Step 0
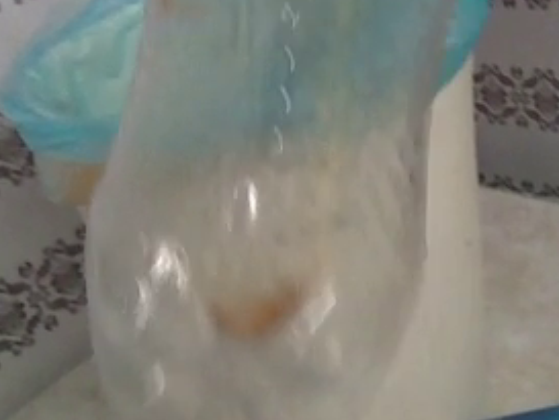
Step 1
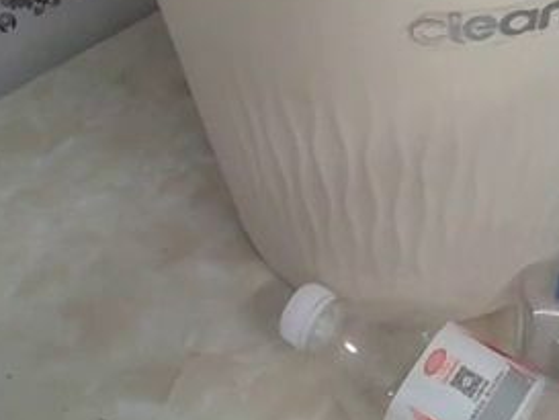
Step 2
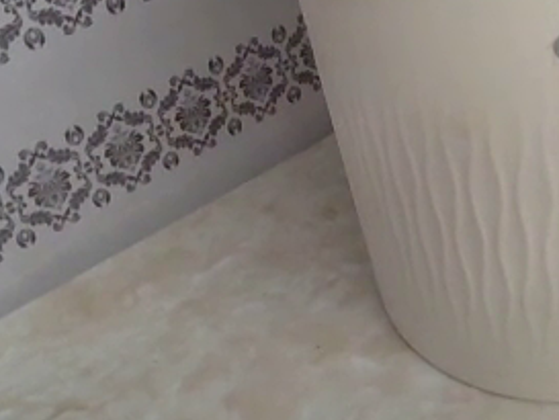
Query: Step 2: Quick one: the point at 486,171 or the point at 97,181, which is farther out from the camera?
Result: point at 97,181
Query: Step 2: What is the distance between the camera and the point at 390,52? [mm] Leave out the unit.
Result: 320
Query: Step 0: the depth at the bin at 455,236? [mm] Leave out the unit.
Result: 454
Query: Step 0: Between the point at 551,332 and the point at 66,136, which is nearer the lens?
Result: point at 66,136
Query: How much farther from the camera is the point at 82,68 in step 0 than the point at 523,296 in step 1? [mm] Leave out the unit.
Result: 128
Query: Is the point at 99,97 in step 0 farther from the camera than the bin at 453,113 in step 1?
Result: yes
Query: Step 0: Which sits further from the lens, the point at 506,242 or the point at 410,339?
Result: point at 506,242
